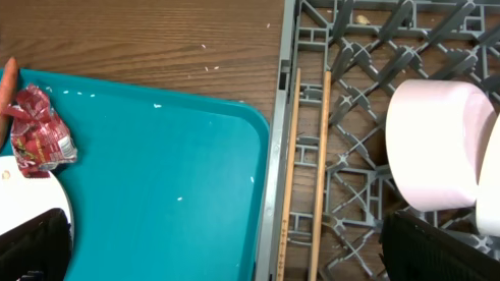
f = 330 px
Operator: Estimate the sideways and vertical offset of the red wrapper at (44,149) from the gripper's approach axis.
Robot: left: 22.3 centimetres and down: 14.1 centimetres
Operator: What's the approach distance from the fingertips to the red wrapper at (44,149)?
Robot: 26.8 centimetres
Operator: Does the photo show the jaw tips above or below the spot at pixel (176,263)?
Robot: above
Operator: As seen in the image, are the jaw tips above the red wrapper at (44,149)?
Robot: no
